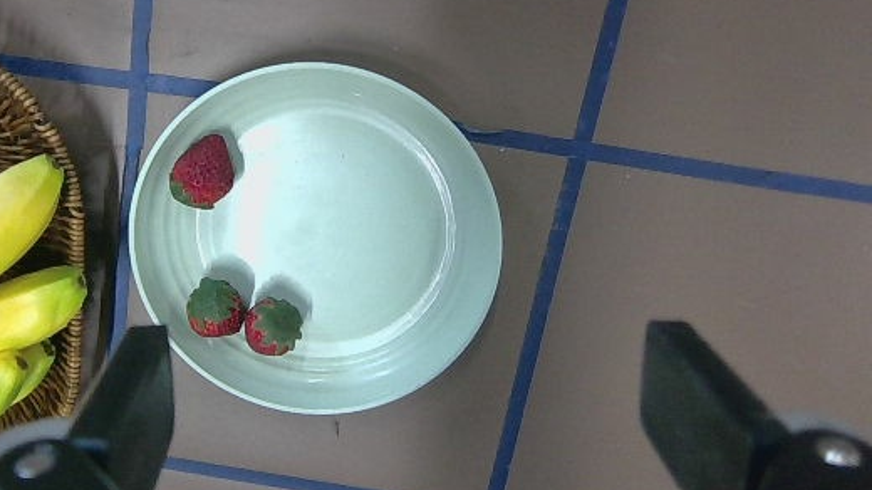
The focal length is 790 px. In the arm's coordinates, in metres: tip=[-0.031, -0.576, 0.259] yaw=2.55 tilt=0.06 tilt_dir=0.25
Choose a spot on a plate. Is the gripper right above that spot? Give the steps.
Plate: pixel (359, 215)
Spot straight below the gripper: (402, 104)
Offset right in the image ~ -0.023 m
Offset up in the image ~ -0.064 m
Image right, in the arm's axes = (cos(yaw), sin(yaw)) = (cos(2.55), sin(2.55)) = (-0.830, 0.558)
Image up, in the arm's axes = (-sin(yaw), cos(yaw)) = (-0.558, -0.830)
Move = offset right * image right + offset up * image up = -0.023 * (-0.830, 0.558) + (-0.064) * (-0.558, -0.830) = (0.055, 0.040) m
New position = tip + move = (-0.031, -0.576) + (0.055, 0.040) = (0.024, -0.536) m
Distance to move = sqrt(0.055**2 + 0.040**2) = 0.068 m
Lined up (within 0.02 m)? 0.068 >= 0.02, so no
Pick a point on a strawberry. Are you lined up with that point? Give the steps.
Strawberry: pixel (274, 321)
Spot straight below the gripper: (402, 104)
Offset right in the image ~ -0.069 m
Offset up in the image ~ -0.116 m
Image right, in the arm's axes = (cos(yaw), sin(yaw)) = (cos(2.55), sin(2.55)) = (-0.830, 0.558)
Image up, in the arm's axes = (-sin(yaw), cos(yaw)) = (-0.558, -0.830)
Move = offset right * image right + offset up * image up = -0.069 * (-0.830, 0.558) + (-0.116) * (-0.558, -0.830) = (0.122, 0.058) m
New position = tip + move = (-0.031, -0.576) + (0.122, 0.058) = (0.091, -0.518) m
Distance to move = sqrt(0.122**2 + 0.058**2) = 0.135 m
Lined up (within 0.02 m)? 0.135 >= 0.02, so no
